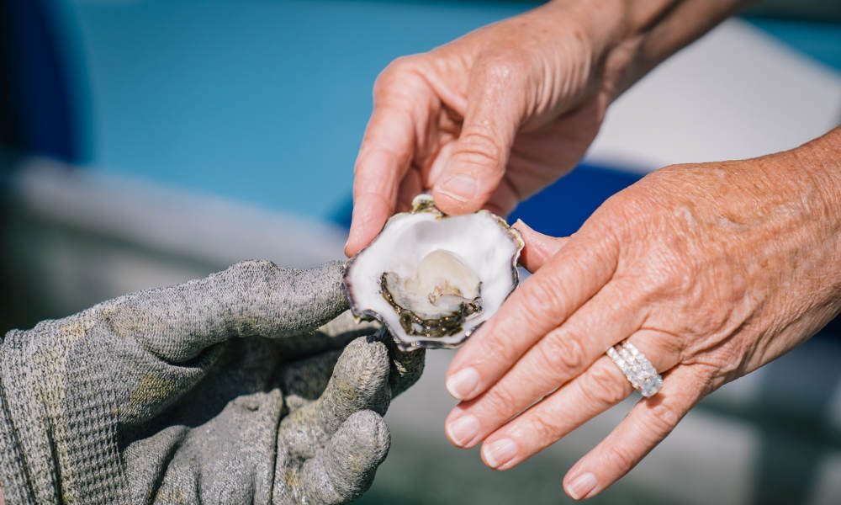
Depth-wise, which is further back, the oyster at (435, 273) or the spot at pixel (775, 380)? The spot at pixel (775, 380)
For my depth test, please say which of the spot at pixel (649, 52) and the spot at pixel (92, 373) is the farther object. The spot at pixel (649, 52)
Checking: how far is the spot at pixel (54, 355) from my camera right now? 204 millimeters
